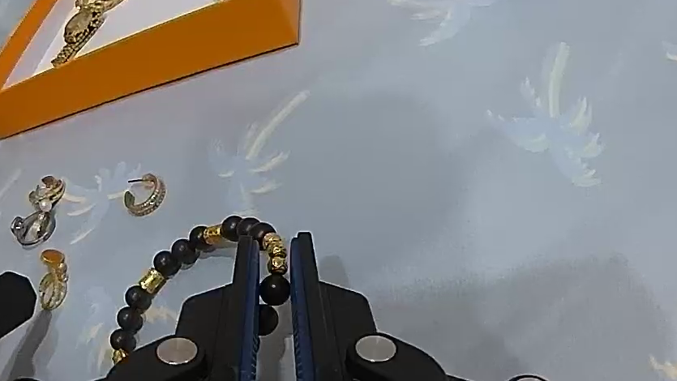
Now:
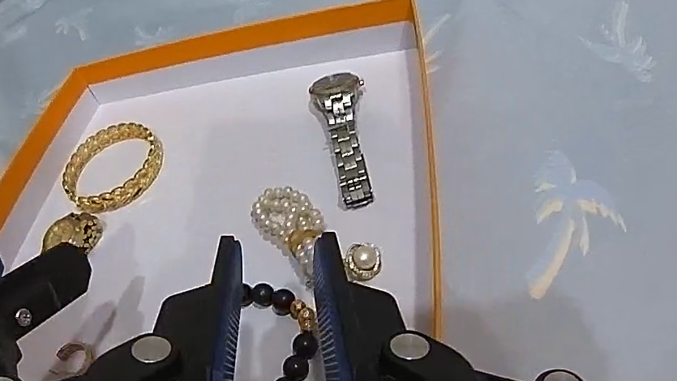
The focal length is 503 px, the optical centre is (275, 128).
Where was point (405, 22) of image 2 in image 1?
out of view
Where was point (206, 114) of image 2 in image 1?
out of view
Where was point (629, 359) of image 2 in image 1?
out of view
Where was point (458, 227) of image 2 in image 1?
out of view
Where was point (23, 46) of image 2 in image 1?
out of view
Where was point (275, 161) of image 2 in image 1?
out of view
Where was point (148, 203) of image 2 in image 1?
out of view
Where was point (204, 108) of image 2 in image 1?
out of view
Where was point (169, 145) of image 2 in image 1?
out of view
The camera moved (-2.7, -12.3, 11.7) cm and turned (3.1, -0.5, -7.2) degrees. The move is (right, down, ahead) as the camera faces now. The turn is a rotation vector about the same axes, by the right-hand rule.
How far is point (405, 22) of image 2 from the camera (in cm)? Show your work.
Same point in image 1: out of view, so can't triangulate
Depth by eye: about 23.8 cm
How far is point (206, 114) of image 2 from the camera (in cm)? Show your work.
Same point in image 1: out of view, so can't triangulate
Depth by eye: about 26.4 cm
